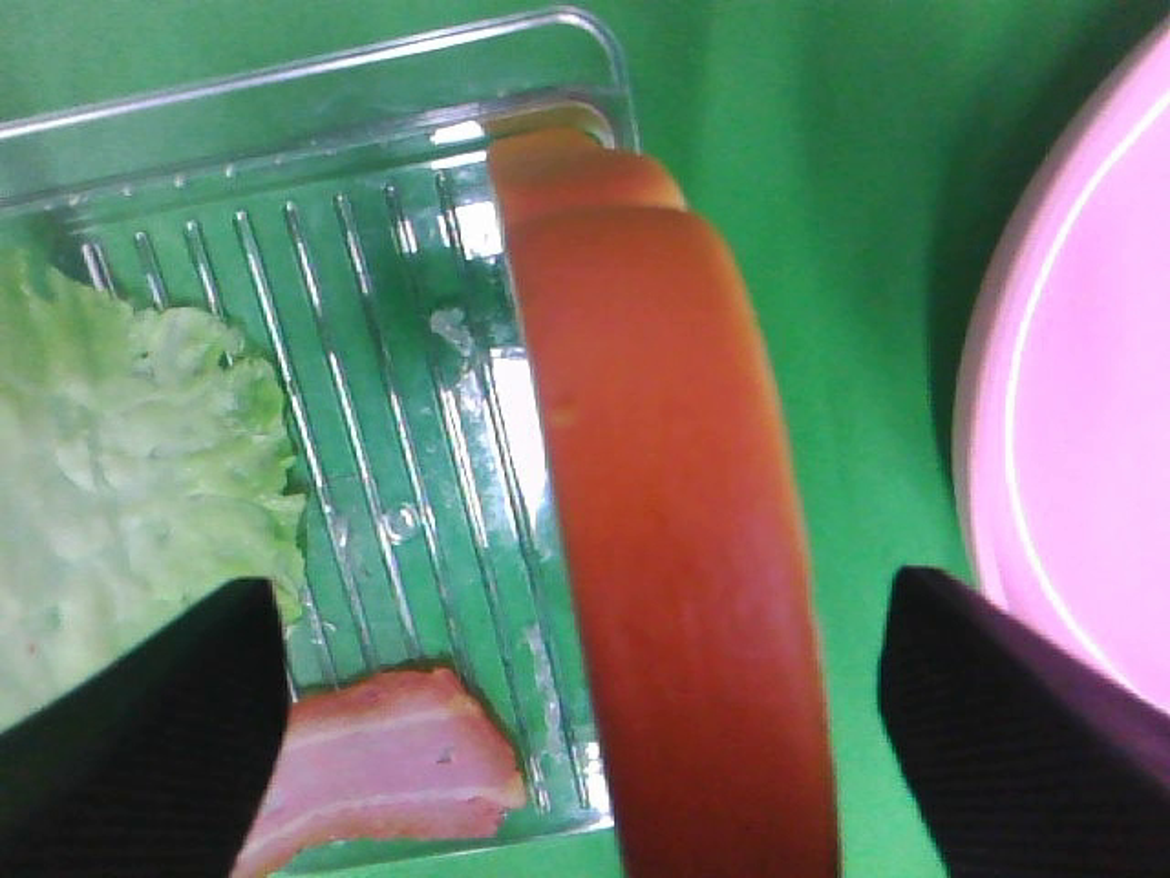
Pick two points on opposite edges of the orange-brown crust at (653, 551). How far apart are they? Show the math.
True span ≈ 1.7 cm
Edges: (571, 567), (800, 524)
Apparent span = √((800 - 571)² + (567 - 524)²) = 233 px
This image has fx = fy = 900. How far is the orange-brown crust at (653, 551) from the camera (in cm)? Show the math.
Distance from the camera = focal length × true span / apparent span = 900 × 1.7 / 233 = 6.6 cm
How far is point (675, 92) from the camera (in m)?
0.187
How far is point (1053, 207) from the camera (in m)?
0.165
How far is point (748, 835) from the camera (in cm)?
6.7
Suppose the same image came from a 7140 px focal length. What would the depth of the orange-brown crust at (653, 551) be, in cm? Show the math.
Distance from the camera = focal length × true span / apparent span = 7140 × 1.7 / 233 = 52.1 cm
